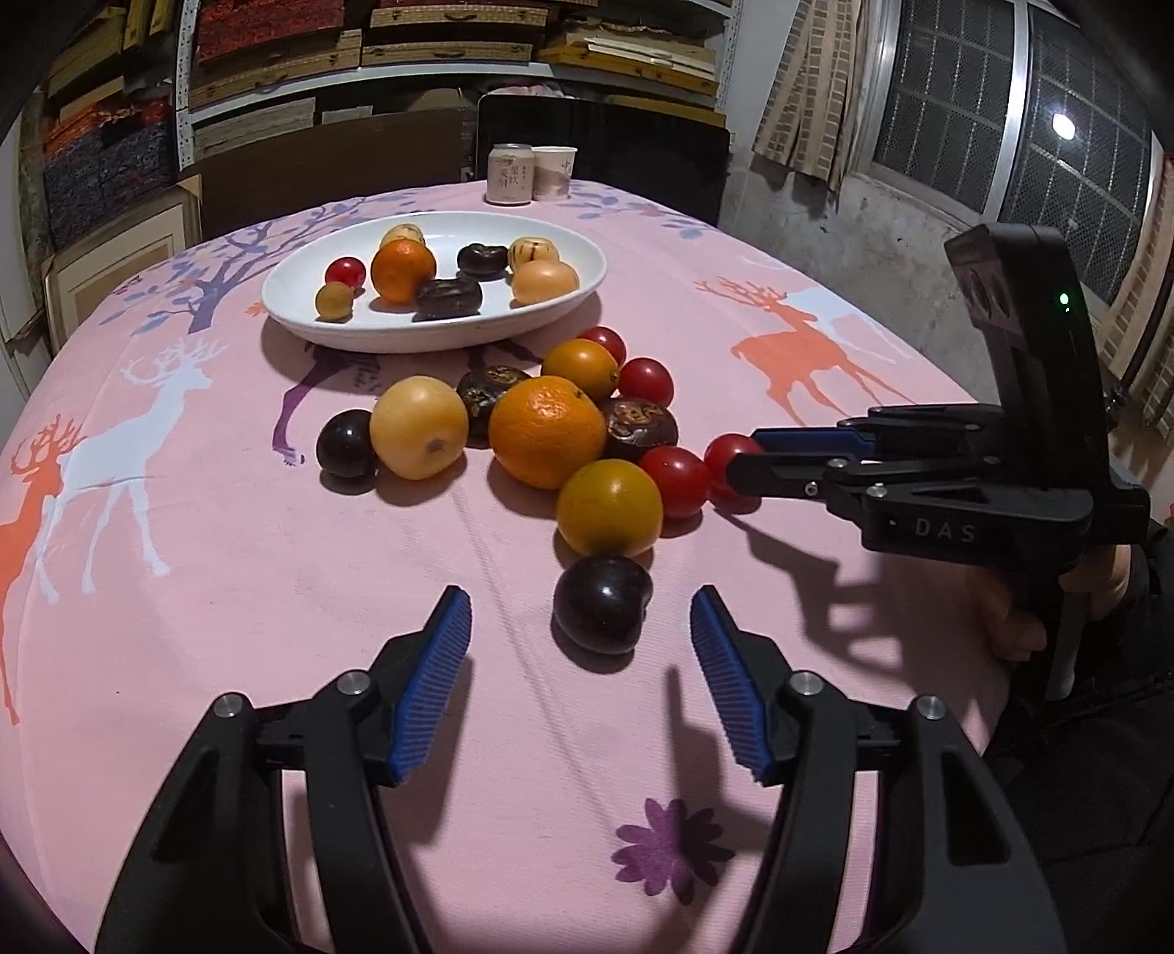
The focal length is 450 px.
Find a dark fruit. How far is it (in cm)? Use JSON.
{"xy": [601, 597], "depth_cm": 13.2}
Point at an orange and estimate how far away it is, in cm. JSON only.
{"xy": [548, 428], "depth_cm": 16.2}
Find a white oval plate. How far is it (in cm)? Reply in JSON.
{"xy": [291, 286], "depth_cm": 26.3}
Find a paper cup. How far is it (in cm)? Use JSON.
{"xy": [552, 160], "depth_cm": 51.8}
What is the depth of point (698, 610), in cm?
11.2
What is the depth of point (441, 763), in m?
0.11
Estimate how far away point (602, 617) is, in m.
0.13
